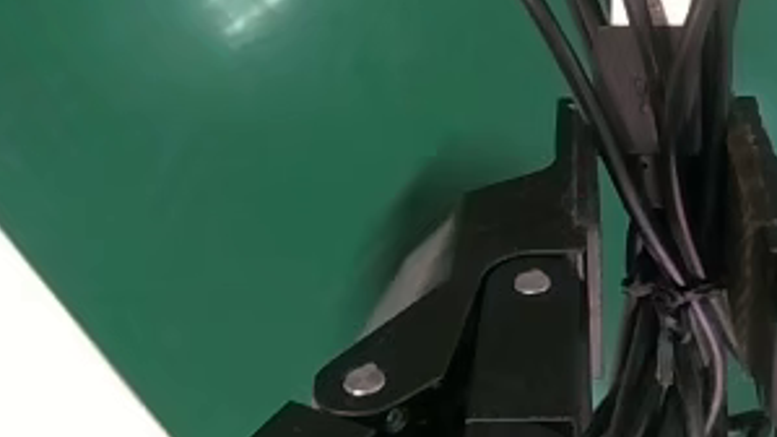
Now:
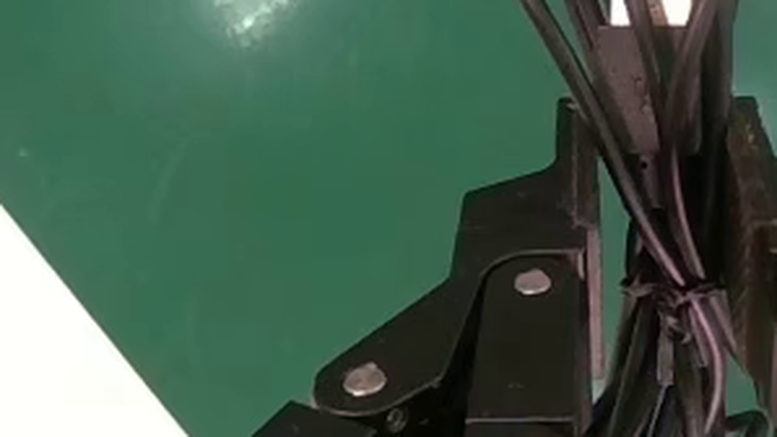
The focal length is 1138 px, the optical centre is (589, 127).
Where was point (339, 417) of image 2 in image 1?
on the gripper
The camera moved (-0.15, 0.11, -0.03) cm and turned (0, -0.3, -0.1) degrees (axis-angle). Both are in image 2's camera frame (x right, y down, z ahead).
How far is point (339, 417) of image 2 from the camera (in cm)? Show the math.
Same point in image 1: it moves with the camera, so can't triangulate
Depth ≈ 9.5 cm
